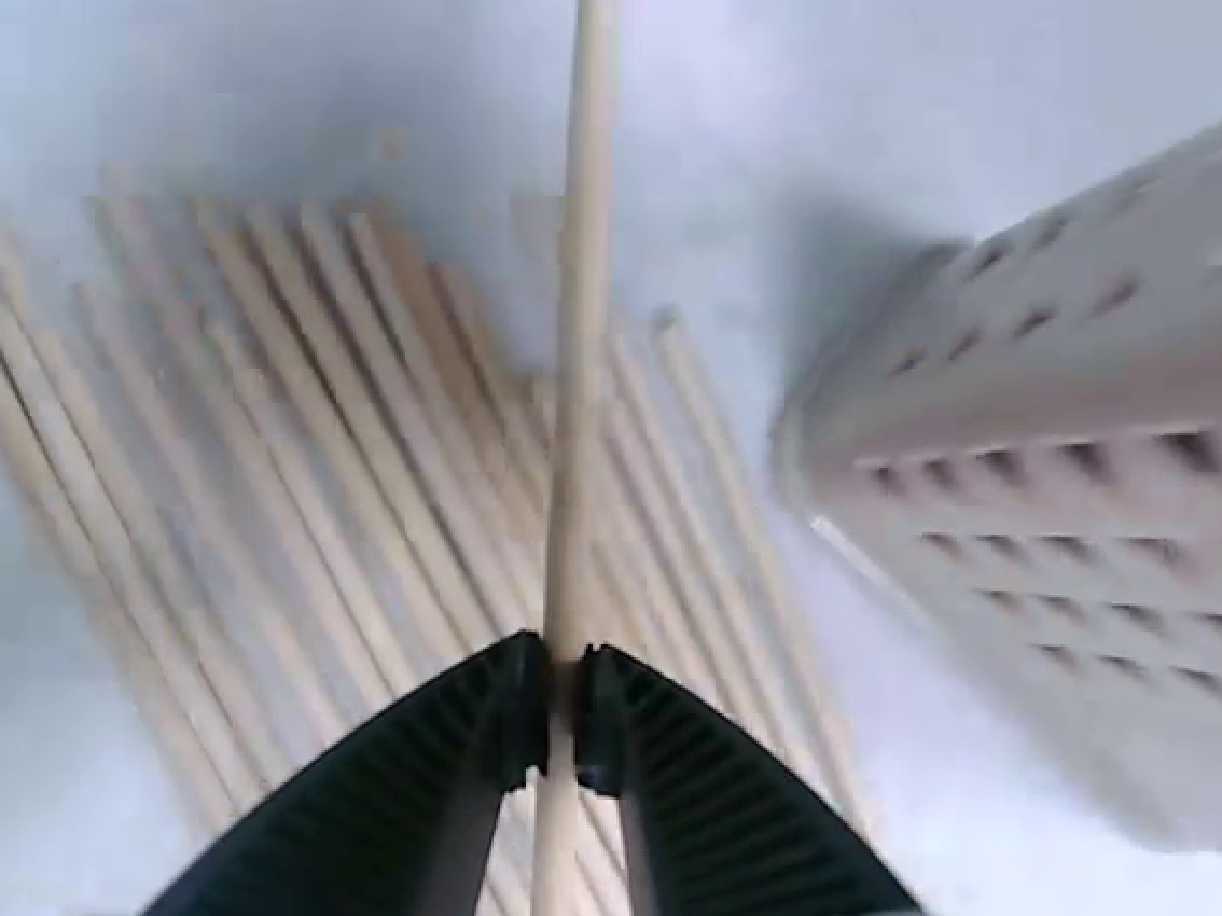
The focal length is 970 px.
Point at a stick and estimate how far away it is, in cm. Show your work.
Location: (753, 526)
Edges: (669, 324), (869, 833)
Apparent size = sqrt((869 - 669)^2 + (833 - 324)^2) = 547 px
Actual size: about 11.0 cm
Depth = focal length * actual size / apparent size = 970 * 11.0 / 547 = 19.5 cm
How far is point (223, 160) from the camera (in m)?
0.164
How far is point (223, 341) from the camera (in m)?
0.165
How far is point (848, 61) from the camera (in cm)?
19.2
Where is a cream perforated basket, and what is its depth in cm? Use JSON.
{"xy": [1044, 410], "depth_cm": 12.3}
